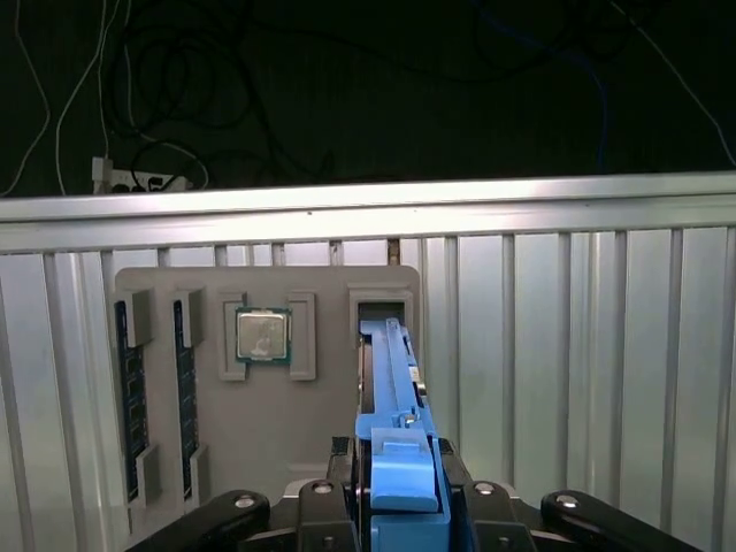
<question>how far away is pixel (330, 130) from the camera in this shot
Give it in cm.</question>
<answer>The camera is 110.7 centimetres from pixel (330, 130).</answer>
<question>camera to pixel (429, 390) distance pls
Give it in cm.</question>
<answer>Depth: 32.5 centimetres.</answer>
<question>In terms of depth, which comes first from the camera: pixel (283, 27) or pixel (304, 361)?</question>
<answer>That would be pixel (304, 361).</answer>
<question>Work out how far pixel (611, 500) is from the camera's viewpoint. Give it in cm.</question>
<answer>Estimated at 33.8 centimetres.</answer>
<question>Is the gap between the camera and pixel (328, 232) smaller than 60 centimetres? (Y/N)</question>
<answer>Y.</answer>
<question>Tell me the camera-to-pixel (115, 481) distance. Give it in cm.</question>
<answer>The camera is 33.1 centimetres from pixel (115, 481).</answer>
